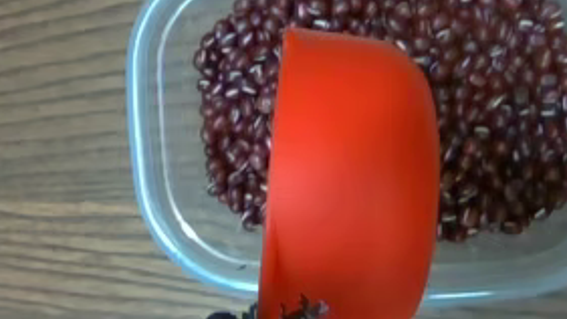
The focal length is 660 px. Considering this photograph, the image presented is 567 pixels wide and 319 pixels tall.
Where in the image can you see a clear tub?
(162, 93)

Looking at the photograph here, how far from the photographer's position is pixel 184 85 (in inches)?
9.49

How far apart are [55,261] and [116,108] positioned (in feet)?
0.27

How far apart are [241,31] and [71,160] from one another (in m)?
0.12

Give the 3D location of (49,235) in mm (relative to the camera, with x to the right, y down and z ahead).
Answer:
(-113, 36, 319)

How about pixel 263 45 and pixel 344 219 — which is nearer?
pixel 344 219

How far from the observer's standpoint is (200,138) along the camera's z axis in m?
0.25

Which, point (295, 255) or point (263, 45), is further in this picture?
point (263, 45)

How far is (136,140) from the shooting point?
22.0 centimetres

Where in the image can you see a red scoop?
[350, 194]

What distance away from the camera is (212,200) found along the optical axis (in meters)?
0.26

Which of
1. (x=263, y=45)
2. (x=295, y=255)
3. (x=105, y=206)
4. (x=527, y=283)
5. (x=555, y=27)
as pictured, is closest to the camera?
(x=295, y=255)

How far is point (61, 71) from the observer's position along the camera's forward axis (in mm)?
309

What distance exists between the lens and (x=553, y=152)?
22.1 centimetres

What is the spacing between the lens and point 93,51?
0.30 metres

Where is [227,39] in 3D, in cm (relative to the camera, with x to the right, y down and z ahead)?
(-2.1, -4.5, 24.3)

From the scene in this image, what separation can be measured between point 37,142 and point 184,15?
13.2 centimetres

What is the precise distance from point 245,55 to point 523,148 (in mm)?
103

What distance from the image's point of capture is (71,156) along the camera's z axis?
312 mm
